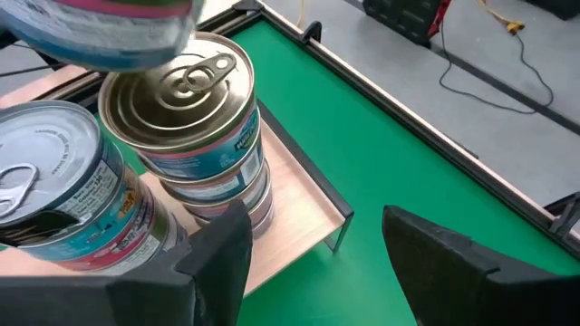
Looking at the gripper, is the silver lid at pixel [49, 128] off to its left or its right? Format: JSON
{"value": "left"}
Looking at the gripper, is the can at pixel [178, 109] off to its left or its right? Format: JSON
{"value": "left"}
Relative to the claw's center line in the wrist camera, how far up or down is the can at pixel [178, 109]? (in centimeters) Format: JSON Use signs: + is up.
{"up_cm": 2.8}
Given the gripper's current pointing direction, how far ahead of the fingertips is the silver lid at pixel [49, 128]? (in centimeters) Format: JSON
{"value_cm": 7.8}
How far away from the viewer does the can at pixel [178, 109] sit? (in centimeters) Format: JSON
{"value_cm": 16.1}
